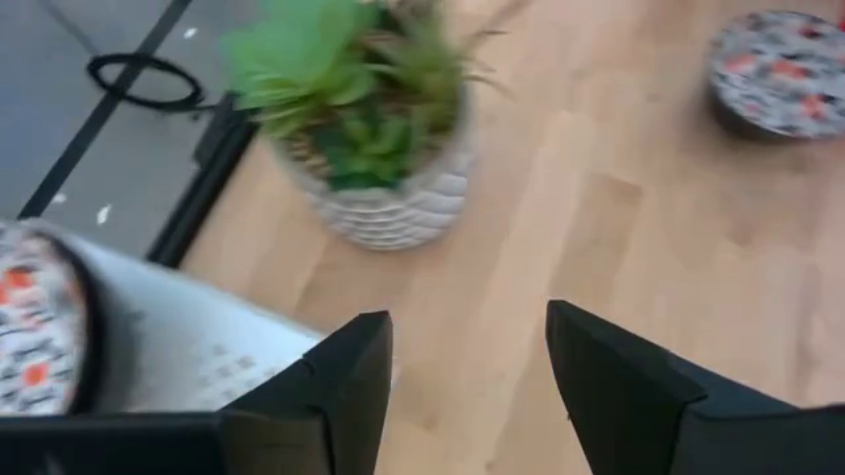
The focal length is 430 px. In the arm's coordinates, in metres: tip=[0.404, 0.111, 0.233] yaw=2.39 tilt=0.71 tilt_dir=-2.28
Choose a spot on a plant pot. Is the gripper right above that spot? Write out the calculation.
Plant pot: at (383, 198)
Going straight down, the gripper lands at: (450, 374)
Offset right in the picture ≈ -0.039 m
Offset up in the picture ≈ 0.088 m
Picture right, in the arm's axes = (cos(yaw), sin(yaw)) = (cos(2.39), sin(2.39)) = (-0.731, 0.683)
Picture up, in the arm's axes = (-sin(yaw), cos(yaw)) = (-0.683, -0.731)
Move = offset right × picture right + offset up × picture up = -0.039 × (-0.731, 0.683) + 0.088 × (-0.683, -0.731) = (-0.032, -0.091) m
New position = tip + move = (0.404, 0.111) + (-0.032, -0.091) = (0.372, 0.020) m
Length of the move = √((-0.032)² + (-0.091)²) = 0.096 m
Lined up (within 0.02 m)? 0.096 ≥ 0.02, so no
